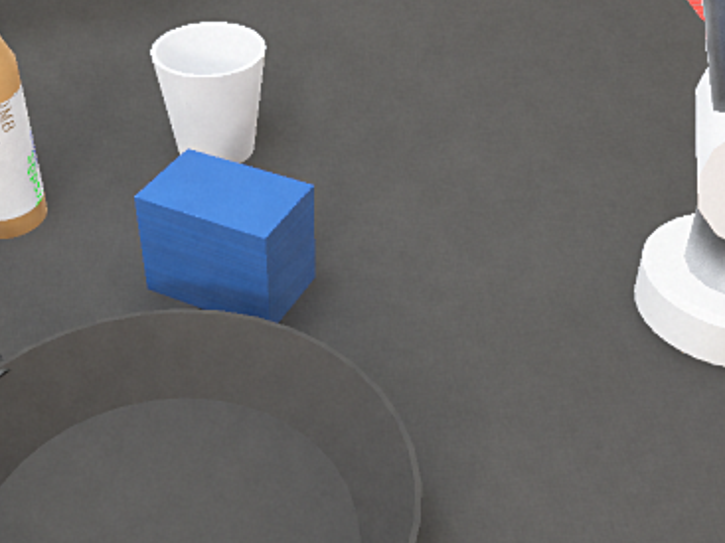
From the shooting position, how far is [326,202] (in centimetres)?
73.6

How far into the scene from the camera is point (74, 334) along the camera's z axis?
568mm

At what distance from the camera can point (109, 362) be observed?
0.58 meters

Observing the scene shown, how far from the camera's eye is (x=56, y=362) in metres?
0.56

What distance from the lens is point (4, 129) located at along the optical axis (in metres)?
0.66

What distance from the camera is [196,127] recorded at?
29.03 inches

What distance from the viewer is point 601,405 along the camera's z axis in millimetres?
596

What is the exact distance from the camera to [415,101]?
2.750ft
